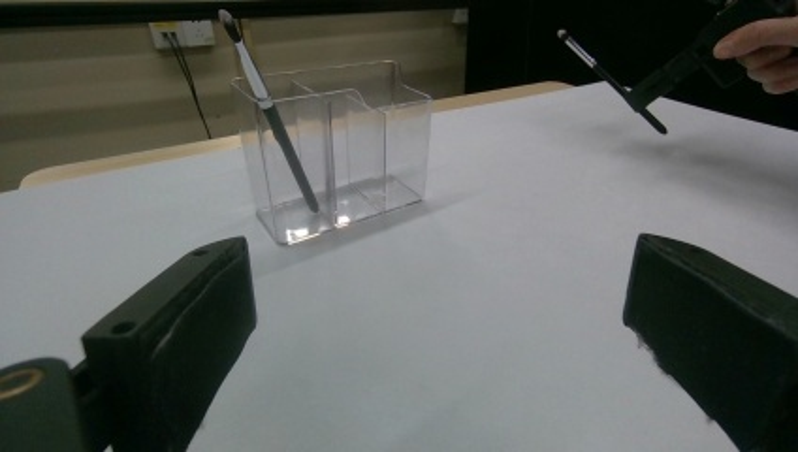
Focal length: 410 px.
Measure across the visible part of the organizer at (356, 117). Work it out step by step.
Real size ≈ 11.6 cm
Edges: (326, 67), (353, 223)
Size in pixels = √((353 - 326)² + (223 - 67)²) = 158 px
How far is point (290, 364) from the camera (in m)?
0.205
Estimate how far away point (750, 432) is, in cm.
6.5
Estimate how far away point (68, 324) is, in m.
0.222
